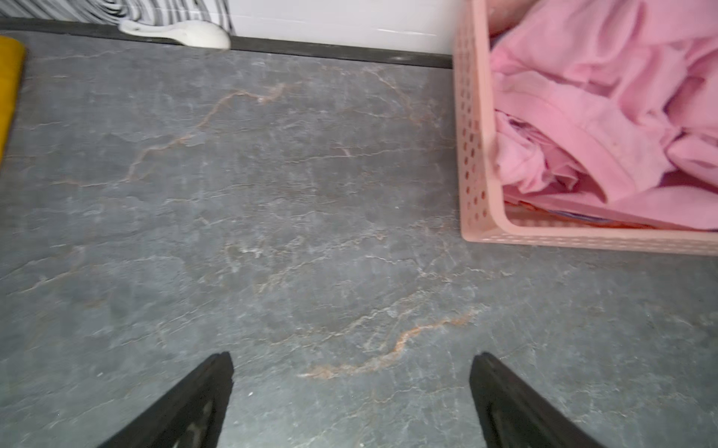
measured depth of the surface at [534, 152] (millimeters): 178
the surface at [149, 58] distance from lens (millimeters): 299
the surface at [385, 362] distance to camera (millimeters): 235
